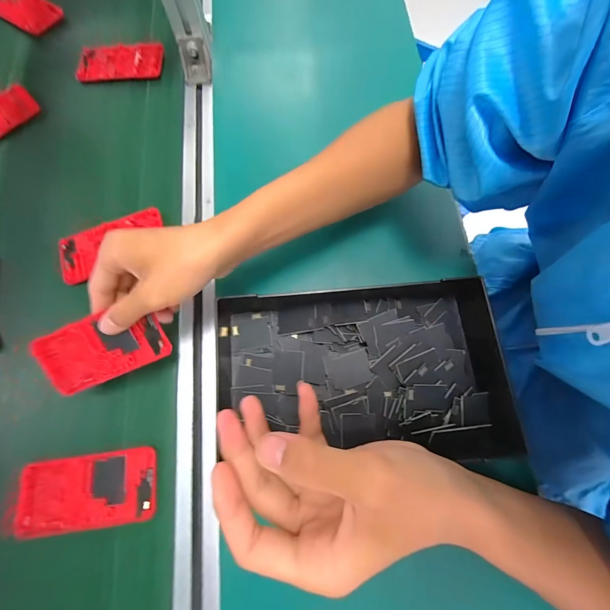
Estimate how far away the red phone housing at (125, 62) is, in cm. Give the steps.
Opposite edges: (78, 65), (163, 60)
Actual span ≈ 12.4 cm
Span in pixels = √((163 − 78)² + (65 − 60)²) = 85 px
Focal length ≈ 310 px
Depth = focal length × actual span / span in pixels = 310 × 12.4 / 85 = 45.2 cm
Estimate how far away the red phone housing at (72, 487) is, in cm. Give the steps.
Opposite edges: (7, 511), (156, 489)
Actual span ≈ 14.2 cm
Span in pixels = √((156 − 7)² + (511 − 489)²) = 151 px
Depth = focal length × actual span / span in pixels = 310 × 14.2 / 151 = 29.2 cm
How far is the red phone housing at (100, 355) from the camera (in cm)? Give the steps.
Opposite edges: (43, 371), (159, 323)
Actual span ≈ 11.9 cm
Span in pixels = √((159 − 43)² + (371 − 323)²) = 126 px
Depth = focal length × actual span / span in pixels = 310 × 11.9 / 126 = 29.3 cm
